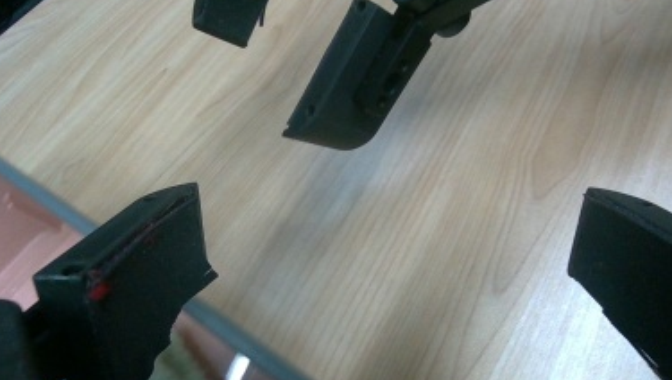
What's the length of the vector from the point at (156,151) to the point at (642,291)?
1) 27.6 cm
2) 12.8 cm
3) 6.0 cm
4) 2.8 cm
1
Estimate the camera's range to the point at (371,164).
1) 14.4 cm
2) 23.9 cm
2
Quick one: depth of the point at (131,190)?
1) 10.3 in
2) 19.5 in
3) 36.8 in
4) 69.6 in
1
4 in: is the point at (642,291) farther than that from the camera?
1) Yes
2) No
2
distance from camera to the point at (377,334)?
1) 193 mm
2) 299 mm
1
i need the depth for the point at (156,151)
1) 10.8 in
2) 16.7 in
1
